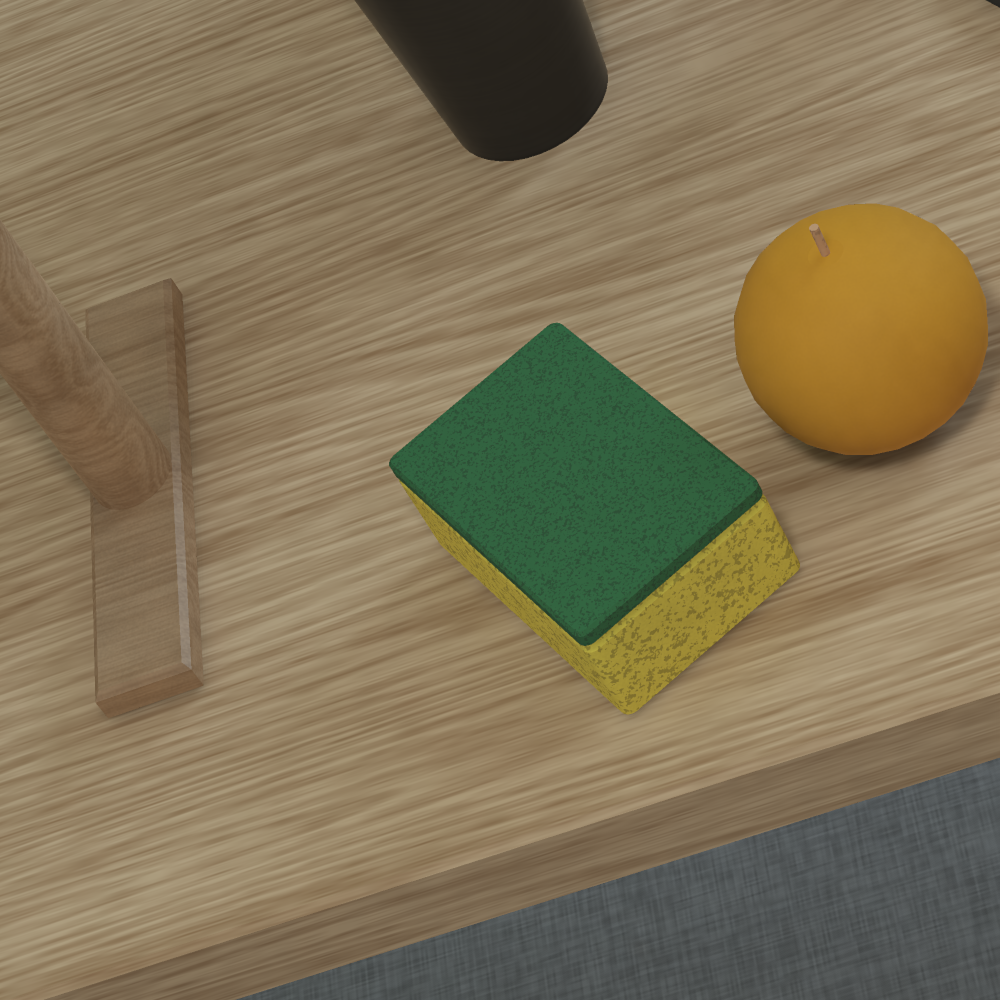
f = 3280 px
the spot at pixel (628, 395) depth (from camera)	87.9 centimetres.
the sponge at (596, 515) depth (from camera)	85.6 centimetres.
the spot at pixel (394, 977) depth (from camera)	173.2 centimetres.
the spot at pixel (711, 65) depth (from camera)	100.6 centimetres.
the spot at pixel (203, 396) depth (from camera)	100.2 centimetres.
the spot at pixel (67, 649) depth (from camera)	95.7 centimetres.
farther from camera (the spot at pixel (190, 96) vs the spot at pixel (47, 340))	The spot at pixel (190, 96).
